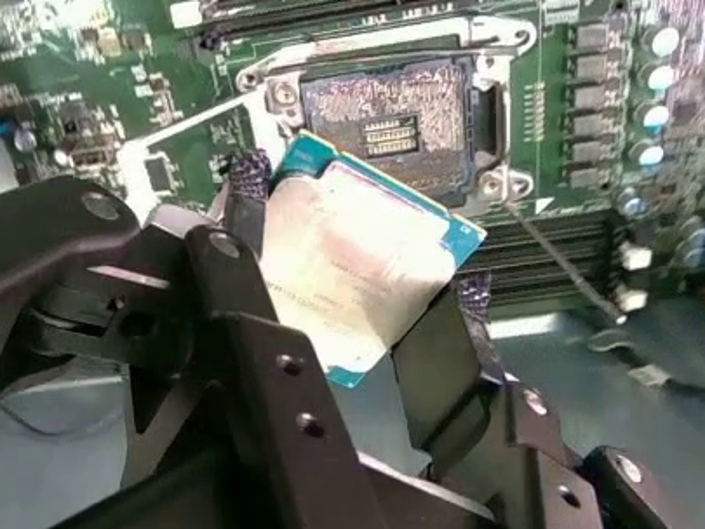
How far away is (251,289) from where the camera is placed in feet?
0.33

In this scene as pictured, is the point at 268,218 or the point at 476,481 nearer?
the point at 476,481

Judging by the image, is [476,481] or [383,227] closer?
[476,481]

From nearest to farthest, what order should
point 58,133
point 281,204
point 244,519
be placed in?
point 244,519, point 281,204, point 58,133

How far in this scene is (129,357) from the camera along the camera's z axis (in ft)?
0.34

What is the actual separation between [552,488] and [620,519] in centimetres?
2.1

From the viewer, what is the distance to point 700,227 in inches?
11.05

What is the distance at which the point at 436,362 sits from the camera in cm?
14.3

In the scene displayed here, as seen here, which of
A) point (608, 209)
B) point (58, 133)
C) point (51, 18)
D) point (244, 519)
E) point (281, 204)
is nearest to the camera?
point (244, 519)

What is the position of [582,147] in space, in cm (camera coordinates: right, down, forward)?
(8.2, -4.2, 25.8)

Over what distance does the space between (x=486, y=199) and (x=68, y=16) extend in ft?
0.53

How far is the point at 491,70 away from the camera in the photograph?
0.24m

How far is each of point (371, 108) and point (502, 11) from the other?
0.05 meters

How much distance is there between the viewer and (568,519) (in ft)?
0.29

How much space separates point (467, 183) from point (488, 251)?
0.04 meters

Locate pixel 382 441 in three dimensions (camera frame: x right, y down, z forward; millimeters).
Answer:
(11, 66, 256)

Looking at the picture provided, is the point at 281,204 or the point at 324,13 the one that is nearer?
the point at 281,204

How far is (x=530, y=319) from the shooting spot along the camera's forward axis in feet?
1.00

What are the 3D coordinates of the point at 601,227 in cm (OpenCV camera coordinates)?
(9.7, -1.4, 28.1)

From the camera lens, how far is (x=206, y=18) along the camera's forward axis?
8.67 inches

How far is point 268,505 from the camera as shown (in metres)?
0.07

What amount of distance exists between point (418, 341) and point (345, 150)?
11.8cm

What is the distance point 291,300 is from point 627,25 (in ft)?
0.54
